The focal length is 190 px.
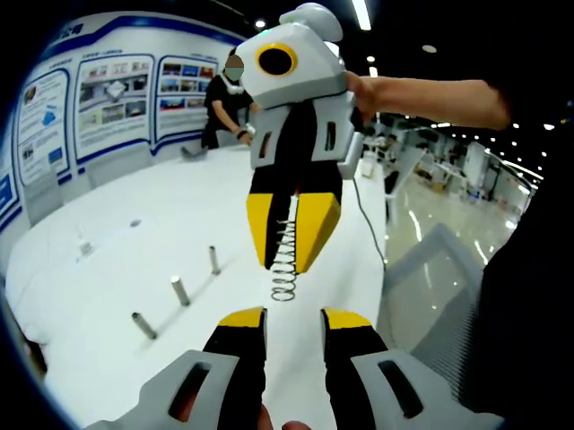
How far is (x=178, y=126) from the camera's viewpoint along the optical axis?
1.87 meters

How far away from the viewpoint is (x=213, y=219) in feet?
1.50

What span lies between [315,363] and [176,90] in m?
2.63

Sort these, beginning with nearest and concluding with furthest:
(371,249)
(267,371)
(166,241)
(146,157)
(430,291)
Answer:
(267,371) < (430,291) < (166,241) < (371,249) < (146,157)

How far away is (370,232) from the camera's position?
49.1 cm

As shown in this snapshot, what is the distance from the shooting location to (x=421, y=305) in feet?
0.79

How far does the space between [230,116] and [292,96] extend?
141.7 cm

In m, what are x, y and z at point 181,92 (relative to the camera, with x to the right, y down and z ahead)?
(-1.328, -1.559, 1.667)

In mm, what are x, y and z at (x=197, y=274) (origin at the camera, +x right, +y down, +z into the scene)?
(-164, 98, 301)

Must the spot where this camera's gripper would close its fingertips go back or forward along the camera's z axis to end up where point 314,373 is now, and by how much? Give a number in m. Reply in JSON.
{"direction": "forward", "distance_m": 0.064}

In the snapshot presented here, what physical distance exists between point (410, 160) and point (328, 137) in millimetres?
1234

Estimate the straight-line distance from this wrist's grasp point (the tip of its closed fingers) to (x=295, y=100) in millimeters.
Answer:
151

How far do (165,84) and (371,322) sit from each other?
2589mm

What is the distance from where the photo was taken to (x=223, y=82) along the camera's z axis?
1.11 metres

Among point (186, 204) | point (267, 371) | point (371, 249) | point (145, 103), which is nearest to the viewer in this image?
point (267, 371)

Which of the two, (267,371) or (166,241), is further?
(166,241)

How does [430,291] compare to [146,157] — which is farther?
[146,157]

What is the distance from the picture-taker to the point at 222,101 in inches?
45.77

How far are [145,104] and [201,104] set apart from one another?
85.3cm

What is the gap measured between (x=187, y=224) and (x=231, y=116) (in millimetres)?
1196

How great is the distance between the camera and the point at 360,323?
7.9cm

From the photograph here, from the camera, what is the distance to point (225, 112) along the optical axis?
1188mm

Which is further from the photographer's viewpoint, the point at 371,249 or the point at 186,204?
the point at 186,204

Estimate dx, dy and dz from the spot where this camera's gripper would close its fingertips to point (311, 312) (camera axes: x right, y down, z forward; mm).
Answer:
(30, 83, 151)

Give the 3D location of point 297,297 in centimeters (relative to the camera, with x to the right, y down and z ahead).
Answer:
(1.2, 12.6, 29.0)

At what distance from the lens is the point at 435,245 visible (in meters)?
0.27

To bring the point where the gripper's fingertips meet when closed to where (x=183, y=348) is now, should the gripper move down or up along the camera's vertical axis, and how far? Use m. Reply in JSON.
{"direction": "down", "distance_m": 0.112}
